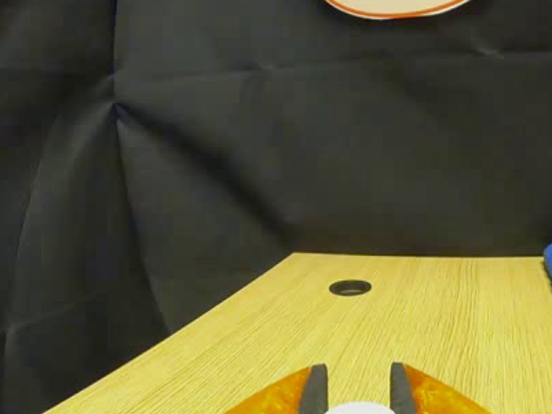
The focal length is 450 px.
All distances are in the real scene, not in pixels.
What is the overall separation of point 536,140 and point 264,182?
0.376 metres

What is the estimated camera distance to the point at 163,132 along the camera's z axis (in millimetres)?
638

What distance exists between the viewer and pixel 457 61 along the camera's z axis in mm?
480

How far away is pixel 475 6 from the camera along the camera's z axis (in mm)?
441

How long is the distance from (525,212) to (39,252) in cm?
68.4

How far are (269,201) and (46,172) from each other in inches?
13.17

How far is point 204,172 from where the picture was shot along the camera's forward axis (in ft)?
2.117

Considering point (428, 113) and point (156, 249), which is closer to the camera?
point (428, 113)

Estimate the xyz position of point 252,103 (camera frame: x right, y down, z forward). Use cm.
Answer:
(-3.5, -15.8, 58.5)

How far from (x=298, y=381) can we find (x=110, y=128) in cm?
62.4

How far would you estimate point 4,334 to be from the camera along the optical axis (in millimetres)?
519

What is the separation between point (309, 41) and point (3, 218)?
0.492 metres

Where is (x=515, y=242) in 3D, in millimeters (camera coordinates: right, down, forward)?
(329, 60, 546)

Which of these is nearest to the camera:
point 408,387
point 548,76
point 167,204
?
point 408,387

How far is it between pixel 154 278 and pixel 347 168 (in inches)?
16.11

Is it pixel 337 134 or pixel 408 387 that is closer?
pixel 408 387

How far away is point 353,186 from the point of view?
0.592m

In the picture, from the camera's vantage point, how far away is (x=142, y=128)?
64.4 cm

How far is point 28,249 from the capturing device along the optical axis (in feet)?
1.835

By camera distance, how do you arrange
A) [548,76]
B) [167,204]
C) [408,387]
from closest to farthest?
[408,387]
[548,76]
[167,204]

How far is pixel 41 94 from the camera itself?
55.7 centimetres

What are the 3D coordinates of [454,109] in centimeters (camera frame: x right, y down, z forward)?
(22.2, -14.0, 50.7)
